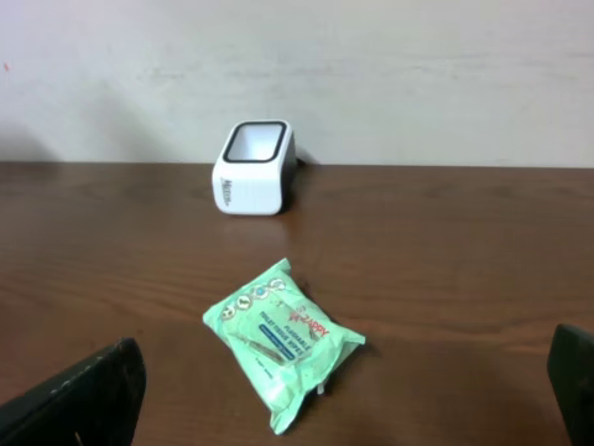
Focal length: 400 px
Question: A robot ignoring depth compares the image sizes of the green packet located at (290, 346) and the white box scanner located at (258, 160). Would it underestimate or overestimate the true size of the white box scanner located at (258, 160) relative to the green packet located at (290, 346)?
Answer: underestimate

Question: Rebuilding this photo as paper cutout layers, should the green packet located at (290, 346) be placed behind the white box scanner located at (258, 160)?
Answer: no

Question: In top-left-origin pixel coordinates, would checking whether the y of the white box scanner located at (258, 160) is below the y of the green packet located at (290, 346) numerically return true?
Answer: yes

